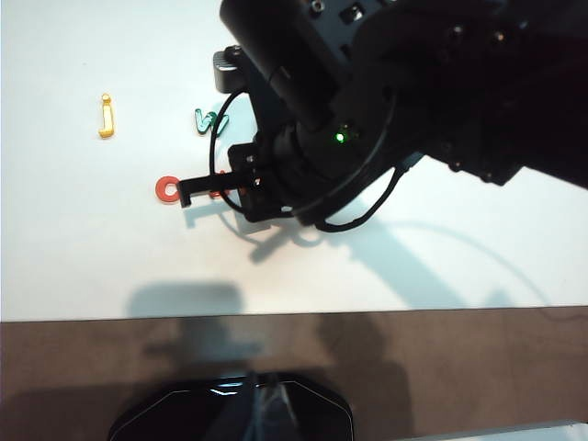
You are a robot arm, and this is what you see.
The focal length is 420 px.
Between the surface at [565, 51] and the surface at [424, 122], the one that lies farther from the camera is the surface at [424, 122].
In this image, the depth of the surface at [41, 344] is roughly 1.038m.
The camera sees the surface at [313, 401] at a depth of 1.030m.
